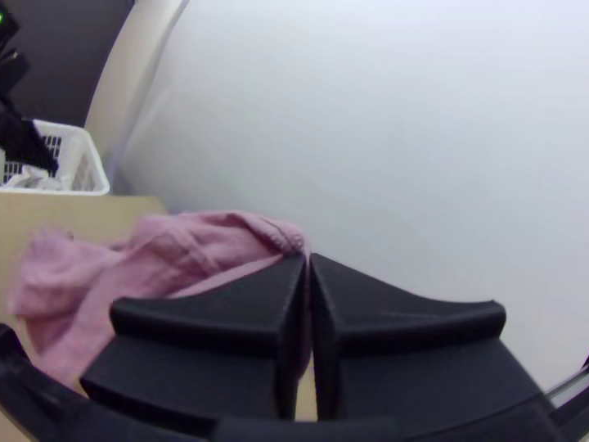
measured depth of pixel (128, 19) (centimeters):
94.4
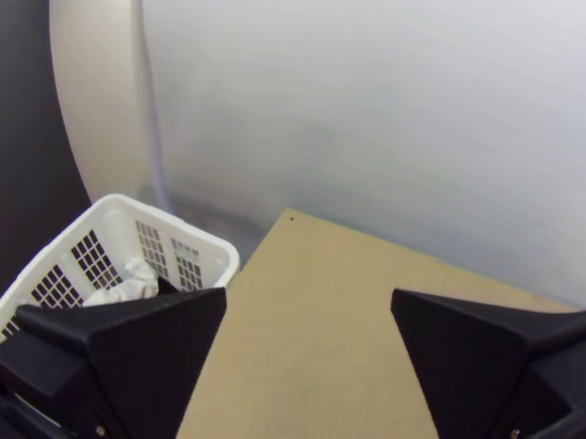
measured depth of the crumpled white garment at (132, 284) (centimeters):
57.1
